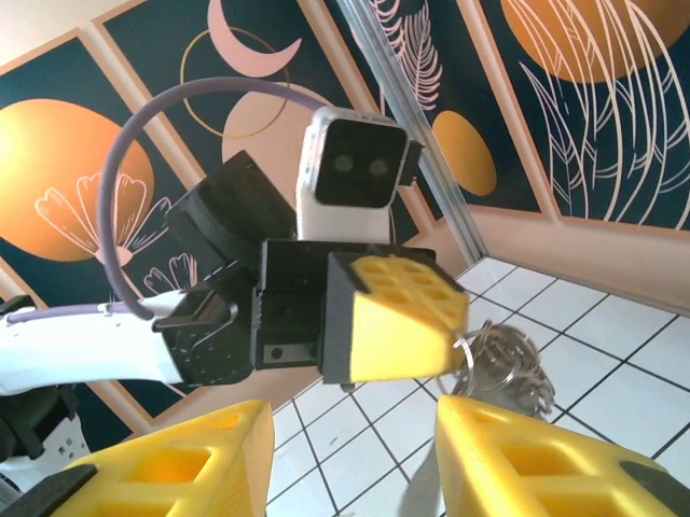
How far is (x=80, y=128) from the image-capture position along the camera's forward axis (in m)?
0.686

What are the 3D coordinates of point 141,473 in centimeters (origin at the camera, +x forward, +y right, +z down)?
(6.6, -3.2, 3.3)

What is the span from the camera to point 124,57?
27.03 inches

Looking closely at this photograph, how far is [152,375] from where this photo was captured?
0.322 metres

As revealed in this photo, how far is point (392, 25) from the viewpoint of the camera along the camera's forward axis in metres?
0.743

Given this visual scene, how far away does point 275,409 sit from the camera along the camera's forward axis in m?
0.834

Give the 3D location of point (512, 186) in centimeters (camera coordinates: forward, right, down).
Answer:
(72.9, 28.8, -13.1)

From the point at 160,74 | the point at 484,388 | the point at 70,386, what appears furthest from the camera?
the point at 160,74

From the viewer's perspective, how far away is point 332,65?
79.6 centimetres

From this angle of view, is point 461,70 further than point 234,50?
No

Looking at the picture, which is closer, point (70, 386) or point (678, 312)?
point (70, 386)

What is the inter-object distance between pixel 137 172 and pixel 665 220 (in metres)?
0.781

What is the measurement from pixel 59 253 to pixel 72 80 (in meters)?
0.283

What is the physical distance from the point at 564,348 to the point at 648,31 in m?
0.388

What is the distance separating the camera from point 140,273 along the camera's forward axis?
761mm

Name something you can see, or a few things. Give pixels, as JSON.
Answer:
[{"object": "keyring", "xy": [498, 365]}]

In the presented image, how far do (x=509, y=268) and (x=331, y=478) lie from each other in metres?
0.501

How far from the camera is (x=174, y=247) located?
0.771 meters
